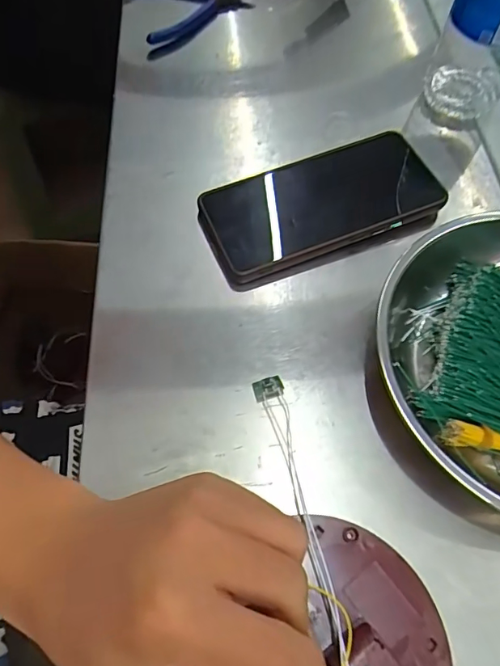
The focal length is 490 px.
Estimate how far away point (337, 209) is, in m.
0.335
